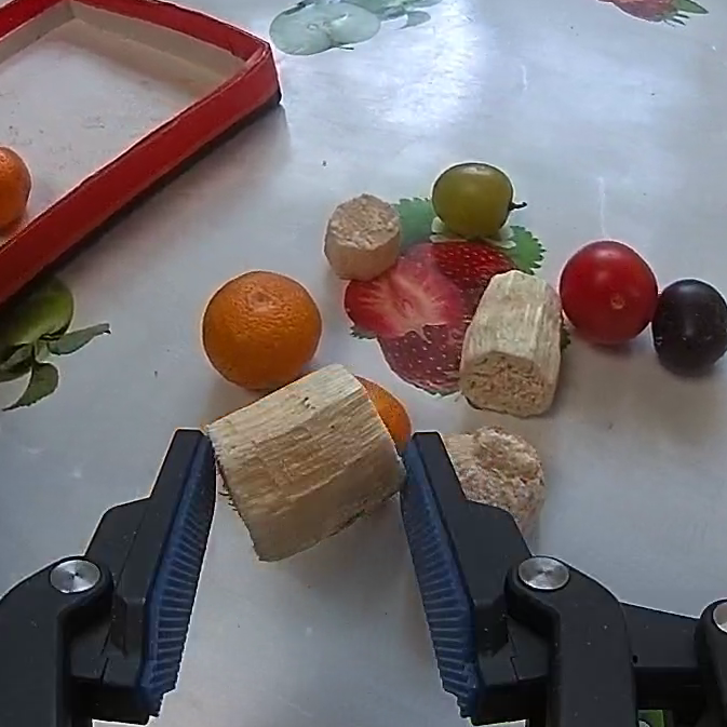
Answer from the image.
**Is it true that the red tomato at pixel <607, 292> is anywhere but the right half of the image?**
No.

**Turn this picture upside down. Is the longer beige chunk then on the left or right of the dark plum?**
Right.

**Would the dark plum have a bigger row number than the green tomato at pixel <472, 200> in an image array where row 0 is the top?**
Yes.

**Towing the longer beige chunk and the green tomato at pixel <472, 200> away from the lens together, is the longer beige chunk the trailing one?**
Yes.

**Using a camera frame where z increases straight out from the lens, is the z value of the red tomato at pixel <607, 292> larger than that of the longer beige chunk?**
Yes.

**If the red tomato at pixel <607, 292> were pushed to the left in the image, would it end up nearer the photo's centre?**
Yes.

